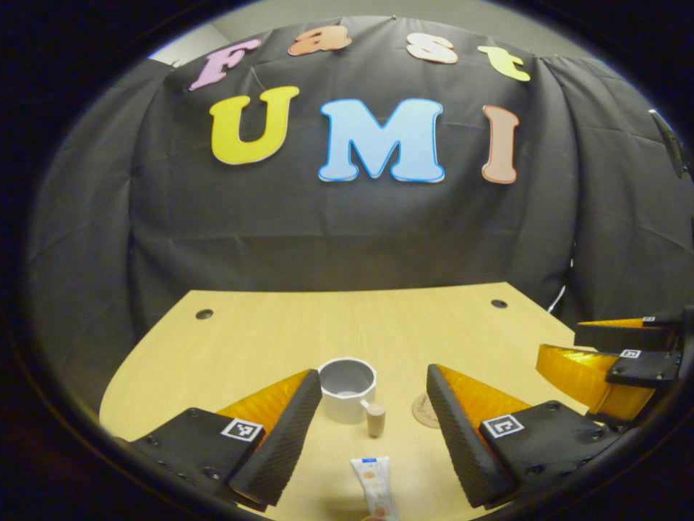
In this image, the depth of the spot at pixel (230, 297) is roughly 693 millimetres.
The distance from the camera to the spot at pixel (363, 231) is 641 millimetres.
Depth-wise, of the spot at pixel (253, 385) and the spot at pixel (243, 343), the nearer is the spot at pixel (253, 385).
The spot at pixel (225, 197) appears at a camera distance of 609 millimetres.
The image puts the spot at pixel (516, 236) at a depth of 652 millimetres.
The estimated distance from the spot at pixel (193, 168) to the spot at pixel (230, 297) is 508 millimetres.
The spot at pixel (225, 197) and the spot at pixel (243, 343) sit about 466 millimetres from each other.
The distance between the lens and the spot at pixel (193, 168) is 581 millimetres.
